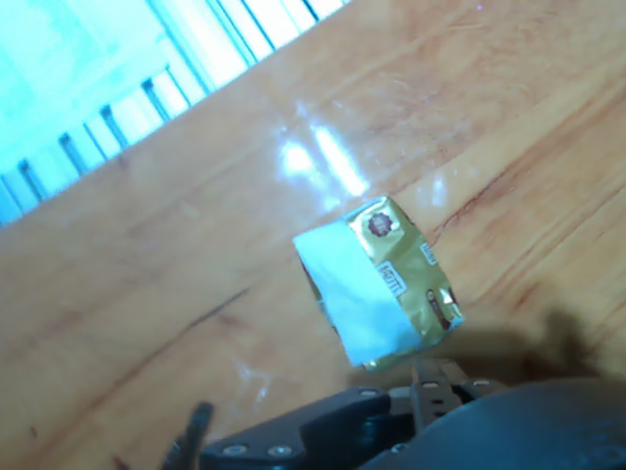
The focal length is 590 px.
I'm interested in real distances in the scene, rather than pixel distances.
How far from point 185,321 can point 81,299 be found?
9.6 centimetres

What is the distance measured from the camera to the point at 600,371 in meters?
0.502

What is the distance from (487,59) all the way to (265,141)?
20.6 centimetres

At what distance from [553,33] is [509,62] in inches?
1.76

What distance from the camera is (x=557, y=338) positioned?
19.86 inches

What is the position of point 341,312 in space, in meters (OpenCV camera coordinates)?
(0.022, 0.062, 0.467)

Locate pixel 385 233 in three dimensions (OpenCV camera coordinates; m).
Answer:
(0.057, -0.002, 0.462)

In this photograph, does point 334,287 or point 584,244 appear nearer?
point 334,287

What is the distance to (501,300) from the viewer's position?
1.667 feet

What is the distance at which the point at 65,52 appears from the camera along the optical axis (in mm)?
543

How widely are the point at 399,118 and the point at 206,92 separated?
0.571 feet

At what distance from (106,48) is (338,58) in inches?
8.23

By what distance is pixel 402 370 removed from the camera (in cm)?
51.4

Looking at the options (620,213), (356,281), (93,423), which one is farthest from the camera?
(93,423)

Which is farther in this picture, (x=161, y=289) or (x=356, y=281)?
(x=161, y=289)

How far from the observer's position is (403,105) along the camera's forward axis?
51.6 cm

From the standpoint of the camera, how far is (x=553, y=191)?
1.654 feet

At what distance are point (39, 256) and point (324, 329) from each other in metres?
0.264

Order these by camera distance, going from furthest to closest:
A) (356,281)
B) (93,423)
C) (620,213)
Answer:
(93,423)
(620,213)
(356,281)

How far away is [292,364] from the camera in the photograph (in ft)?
1.718

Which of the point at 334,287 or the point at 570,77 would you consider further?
the point at 570,77

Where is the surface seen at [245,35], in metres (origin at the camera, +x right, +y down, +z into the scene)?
(-0.060, -0.178, 0.532)

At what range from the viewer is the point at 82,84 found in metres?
0.542
